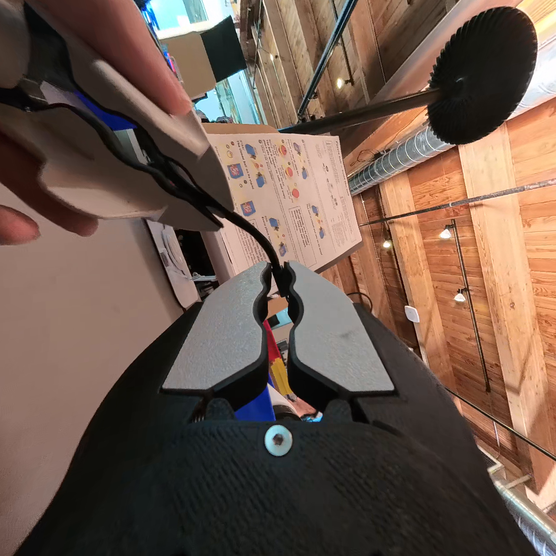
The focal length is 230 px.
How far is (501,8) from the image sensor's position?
2.471 ft

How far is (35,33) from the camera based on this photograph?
8.1cm

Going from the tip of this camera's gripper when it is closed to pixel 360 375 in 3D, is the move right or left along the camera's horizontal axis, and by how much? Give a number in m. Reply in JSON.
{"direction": "right", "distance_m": 0.024}

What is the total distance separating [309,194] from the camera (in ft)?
1.670

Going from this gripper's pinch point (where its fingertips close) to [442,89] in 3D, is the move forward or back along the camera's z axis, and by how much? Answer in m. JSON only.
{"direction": "forward", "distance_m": 0.746}

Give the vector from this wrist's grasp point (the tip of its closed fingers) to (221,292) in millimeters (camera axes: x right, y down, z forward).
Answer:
(-25, 14, -44)

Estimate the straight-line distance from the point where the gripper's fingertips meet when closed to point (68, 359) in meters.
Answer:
0.145

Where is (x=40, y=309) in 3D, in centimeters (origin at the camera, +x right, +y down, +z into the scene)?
(-14.3, 1.9, 14.1)

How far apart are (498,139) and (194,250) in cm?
289.8

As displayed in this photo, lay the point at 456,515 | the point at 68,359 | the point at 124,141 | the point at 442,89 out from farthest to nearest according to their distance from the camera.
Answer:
the point at 442,89 > the point at 124,141 > the point at 68,359 > the point at 456,515

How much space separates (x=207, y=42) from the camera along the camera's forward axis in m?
1.521

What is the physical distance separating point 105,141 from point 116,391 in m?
0.107

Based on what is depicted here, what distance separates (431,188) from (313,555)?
3.805 meters

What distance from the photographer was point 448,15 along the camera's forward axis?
50.30 inches

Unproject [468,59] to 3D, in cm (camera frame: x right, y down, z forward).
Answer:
(70.7, -80.8, 86.4)

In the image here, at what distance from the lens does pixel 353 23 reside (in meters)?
2.987

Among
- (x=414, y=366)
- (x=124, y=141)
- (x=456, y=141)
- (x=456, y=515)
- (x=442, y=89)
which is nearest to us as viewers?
(x=456, y=515)

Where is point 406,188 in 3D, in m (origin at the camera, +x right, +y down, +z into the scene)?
(1.834, -1.283, 3.339)

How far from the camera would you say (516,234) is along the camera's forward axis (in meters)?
2.228

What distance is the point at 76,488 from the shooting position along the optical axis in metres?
0.046

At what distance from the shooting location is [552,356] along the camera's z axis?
2367 millimetres

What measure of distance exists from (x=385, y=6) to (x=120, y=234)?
14.032ft

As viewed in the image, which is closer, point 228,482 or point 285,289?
point 228,482

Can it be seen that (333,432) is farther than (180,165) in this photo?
No

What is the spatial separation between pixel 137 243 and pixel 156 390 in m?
0.315

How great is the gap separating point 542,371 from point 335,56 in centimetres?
523.6

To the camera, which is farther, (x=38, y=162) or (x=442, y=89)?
(x=442, y=89)
